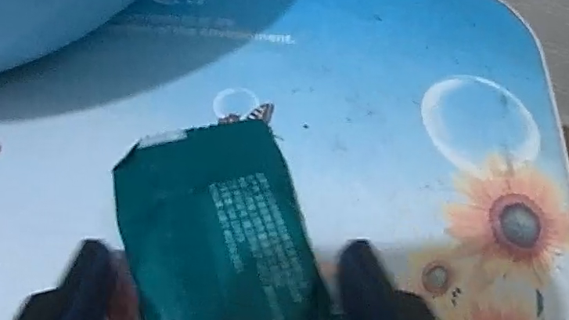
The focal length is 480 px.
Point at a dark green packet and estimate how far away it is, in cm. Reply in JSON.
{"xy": [225, 253], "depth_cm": 11.9}
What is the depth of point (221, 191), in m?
0.132
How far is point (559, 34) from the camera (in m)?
0.616
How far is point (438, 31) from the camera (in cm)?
19.2
